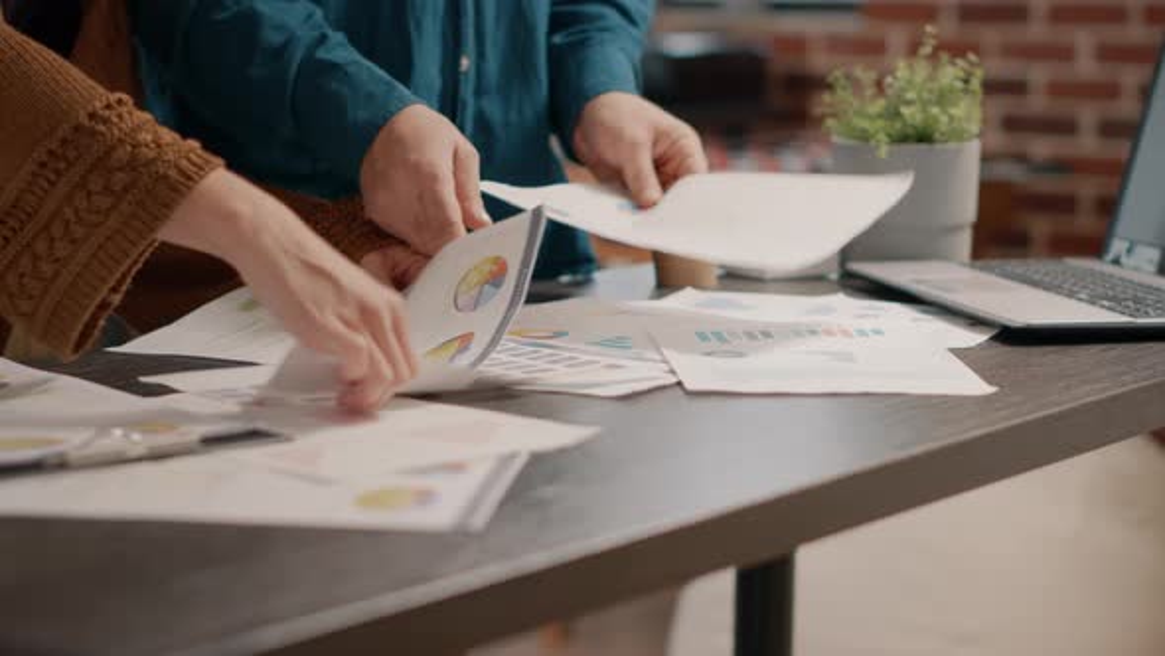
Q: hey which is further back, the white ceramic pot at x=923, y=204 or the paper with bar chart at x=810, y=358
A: the white ceramic pot
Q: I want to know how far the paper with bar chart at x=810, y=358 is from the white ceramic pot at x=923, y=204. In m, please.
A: 0.40 metres
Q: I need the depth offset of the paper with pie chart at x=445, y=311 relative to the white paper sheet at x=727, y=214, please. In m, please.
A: -0.24 metres
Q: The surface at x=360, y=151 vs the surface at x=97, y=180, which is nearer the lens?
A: the surface at x=97, y=180
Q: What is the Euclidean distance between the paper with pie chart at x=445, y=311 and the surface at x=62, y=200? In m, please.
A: 0.27 metres
